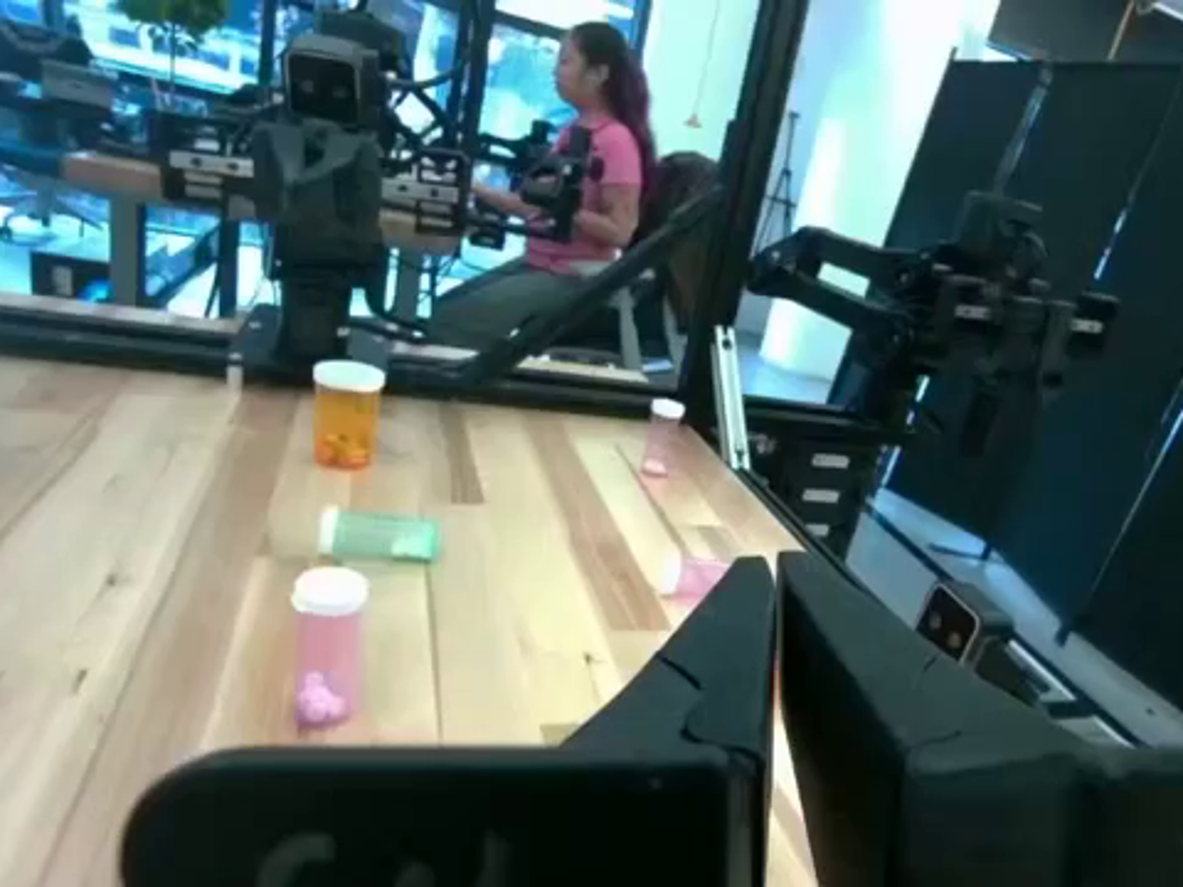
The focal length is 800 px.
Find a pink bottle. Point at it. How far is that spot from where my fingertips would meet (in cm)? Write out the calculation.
Where the fingertips would meet: at (770, 590), depth ≈ 11.0 cm
Pink bottle: at (329, 590), depth ≈ 31.4 cm
Forward = object depth - fingertip depth = 31.4 - 11.0 = 20.4 cm
Right of the fingertips ≈ -15.5 cm
Down from the fingertips ≈ 3.6 cm
Distance = sqrt(forward^2 + right^2 + down^2) = sqrt(20.4^2 + (-15.5)^2 + 3.6^2) = 25.9 cm
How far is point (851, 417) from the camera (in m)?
0.922
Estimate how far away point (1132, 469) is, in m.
2.414
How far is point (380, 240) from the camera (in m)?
0.666
